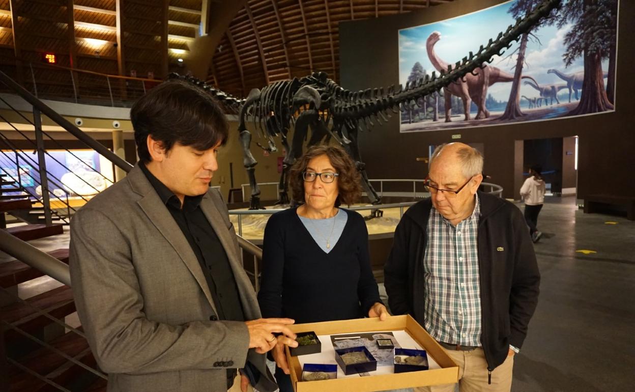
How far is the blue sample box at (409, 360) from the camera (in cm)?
114.6
